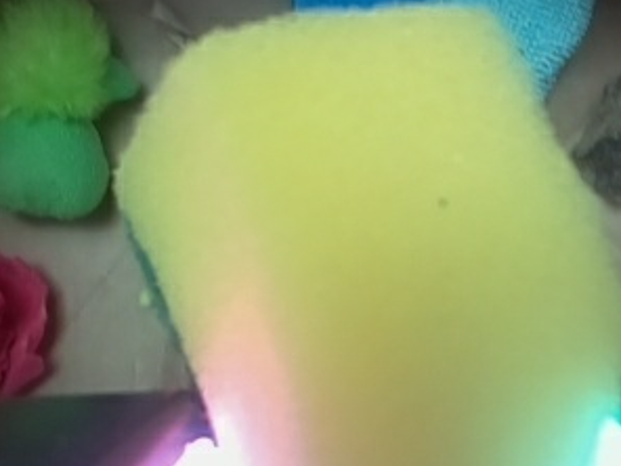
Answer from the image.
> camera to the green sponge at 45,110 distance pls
7.8in
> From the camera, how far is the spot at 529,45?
7.7in
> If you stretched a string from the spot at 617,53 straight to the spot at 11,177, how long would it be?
7.9in
